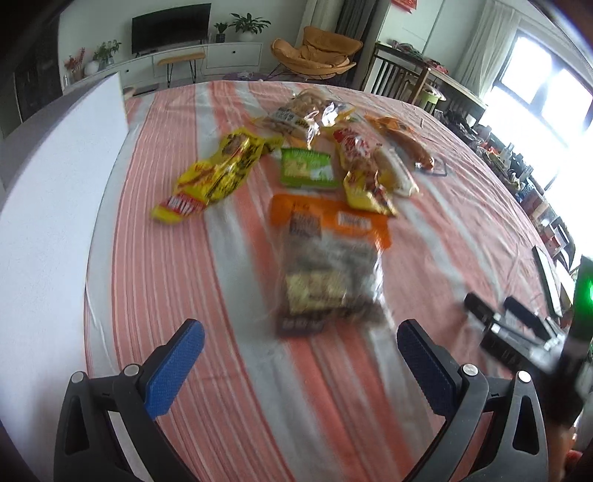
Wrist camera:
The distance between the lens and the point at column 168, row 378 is 68 millimetres.
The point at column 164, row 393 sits 62 millimetres from the camera.
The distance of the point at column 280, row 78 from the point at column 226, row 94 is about 1983 millimetres.
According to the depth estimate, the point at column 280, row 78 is 1712 millimetres from the camera.
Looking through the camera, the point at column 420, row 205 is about 240 millimetres away.
